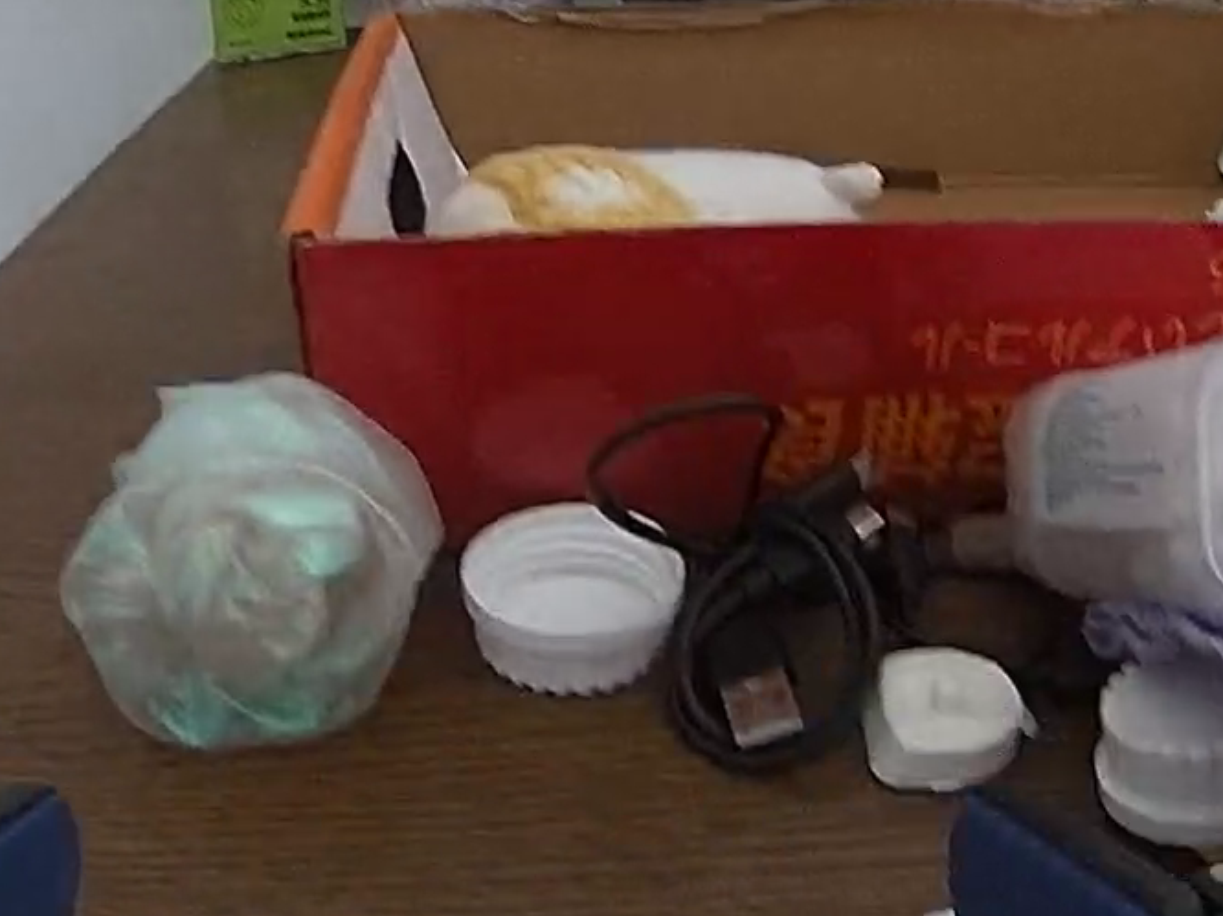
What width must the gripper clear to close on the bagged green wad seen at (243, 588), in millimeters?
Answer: about 58 millimeters
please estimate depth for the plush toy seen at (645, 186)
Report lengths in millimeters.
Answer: about 325 millimeters
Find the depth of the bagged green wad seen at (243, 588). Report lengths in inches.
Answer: about 8.8 inches
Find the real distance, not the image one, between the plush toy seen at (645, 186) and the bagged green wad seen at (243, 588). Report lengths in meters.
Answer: about 0.153 meters
